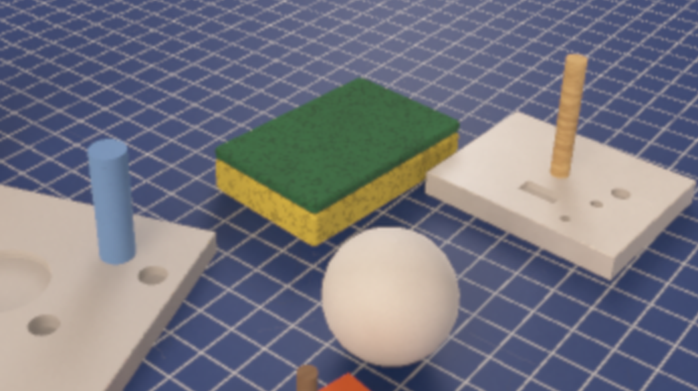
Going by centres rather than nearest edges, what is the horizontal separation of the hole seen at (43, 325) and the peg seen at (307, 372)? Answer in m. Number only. 0.14
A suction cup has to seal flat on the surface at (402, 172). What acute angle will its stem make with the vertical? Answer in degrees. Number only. 88
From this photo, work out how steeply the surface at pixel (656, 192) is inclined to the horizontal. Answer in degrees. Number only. 0
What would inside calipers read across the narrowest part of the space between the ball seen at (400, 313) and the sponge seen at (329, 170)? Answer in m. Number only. 0.04
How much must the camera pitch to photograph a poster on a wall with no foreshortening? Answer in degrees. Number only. 34
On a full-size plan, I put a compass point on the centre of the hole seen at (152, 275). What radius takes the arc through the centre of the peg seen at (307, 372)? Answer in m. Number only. 0.14
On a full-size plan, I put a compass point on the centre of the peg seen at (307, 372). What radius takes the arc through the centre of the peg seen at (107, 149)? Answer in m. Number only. 0.16
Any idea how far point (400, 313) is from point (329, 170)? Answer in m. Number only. 0.12
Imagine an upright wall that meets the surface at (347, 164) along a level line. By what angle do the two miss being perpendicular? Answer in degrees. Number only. 0
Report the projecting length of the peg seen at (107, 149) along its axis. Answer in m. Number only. 0.05
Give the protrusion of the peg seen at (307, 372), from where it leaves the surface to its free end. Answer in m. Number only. 0.06
